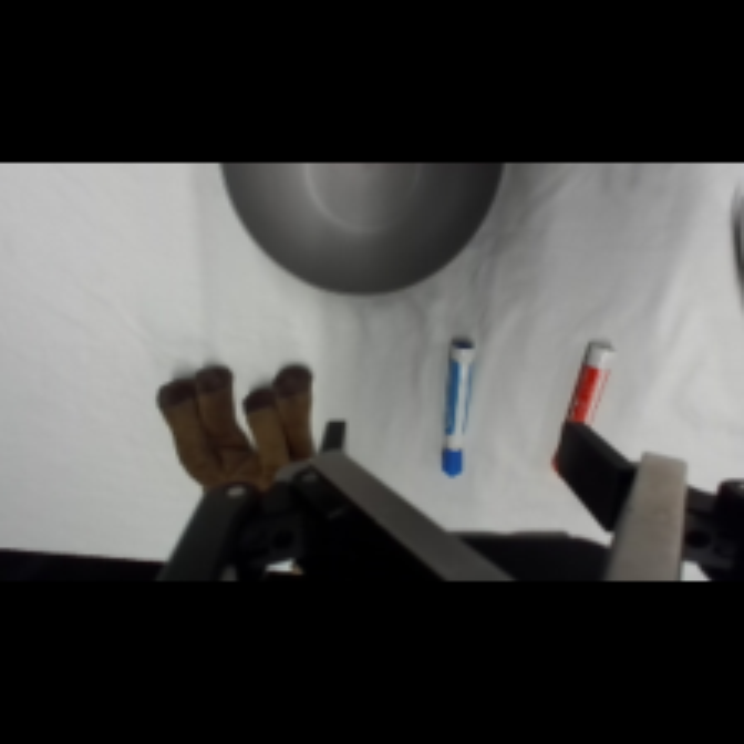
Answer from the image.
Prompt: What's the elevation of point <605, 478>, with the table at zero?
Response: 229 mm

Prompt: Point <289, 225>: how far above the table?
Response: 30 mm

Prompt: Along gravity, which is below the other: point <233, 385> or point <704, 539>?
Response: point <233, 385>

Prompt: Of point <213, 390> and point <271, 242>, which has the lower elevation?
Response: point <213, 390>

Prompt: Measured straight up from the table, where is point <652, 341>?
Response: 0 mm

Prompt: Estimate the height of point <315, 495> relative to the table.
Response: 248 mm

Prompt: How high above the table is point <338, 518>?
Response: 256 mm

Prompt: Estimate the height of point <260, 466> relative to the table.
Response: 28 mm

